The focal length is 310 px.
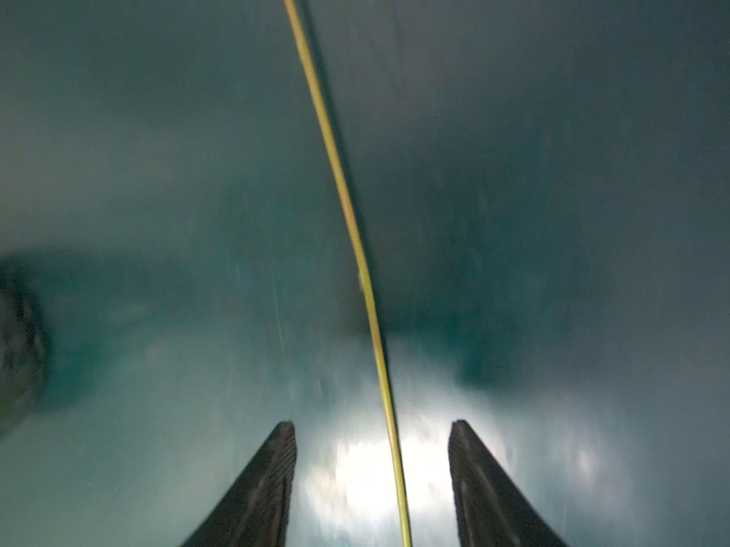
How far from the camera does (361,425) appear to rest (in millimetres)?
124

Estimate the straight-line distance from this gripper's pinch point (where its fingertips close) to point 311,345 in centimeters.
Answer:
4.3

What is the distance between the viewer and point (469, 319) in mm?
106

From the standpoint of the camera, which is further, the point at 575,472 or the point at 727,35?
the point at 575,472

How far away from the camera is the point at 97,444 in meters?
0.174

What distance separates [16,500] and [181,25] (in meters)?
0.284

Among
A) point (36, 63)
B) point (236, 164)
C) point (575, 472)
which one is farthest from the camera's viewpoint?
point (36, 63)

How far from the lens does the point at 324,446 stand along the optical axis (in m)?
0.131

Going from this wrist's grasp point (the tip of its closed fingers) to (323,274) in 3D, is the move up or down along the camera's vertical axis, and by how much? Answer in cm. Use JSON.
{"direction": "up", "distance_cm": 4.8}

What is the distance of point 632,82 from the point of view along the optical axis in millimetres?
84

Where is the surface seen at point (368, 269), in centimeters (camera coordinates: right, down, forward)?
(0.2, -0.2, 11.5)

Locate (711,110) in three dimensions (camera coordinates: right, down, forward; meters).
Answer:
(0.094, -0.041, 0.080)

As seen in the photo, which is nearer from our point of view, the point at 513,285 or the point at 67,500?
the point at 513,285

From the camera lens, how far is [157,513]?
0.547 feet

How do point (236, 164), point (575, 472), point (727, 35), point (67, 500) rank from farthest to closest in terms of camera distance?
1. point (67, 500)
2. point (236, 164)
3. point (575, 472)
4. point (727, 35)

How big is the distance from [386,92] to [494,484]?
0.362ft

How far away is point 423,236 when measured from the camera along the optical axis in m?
0.107

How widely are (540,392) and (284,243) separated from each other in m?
0.105

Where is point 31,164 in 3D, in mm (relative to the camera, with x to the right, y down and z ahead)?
(-173, -53, 161)

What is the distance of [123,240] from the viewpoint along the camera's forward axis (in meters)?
0.149

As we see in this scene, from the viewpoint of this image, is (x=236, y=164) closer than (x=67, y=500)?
Yes

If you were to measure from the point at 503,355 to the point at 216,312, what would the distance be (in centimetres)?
11.8

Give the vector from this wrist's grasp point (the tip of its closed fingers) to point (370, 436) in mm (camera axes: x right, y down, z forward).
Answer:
(1, 13, 28)

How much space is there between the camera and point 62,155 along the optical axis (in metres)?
0.154

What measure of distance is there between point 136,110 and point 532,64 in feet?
0.524

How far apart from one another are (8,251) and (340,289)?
7.82 inches

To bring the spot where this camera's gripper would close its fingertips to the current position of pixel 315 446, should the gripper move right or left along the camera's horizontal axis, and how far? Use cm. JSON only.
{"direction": "left", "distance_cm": 2.2}
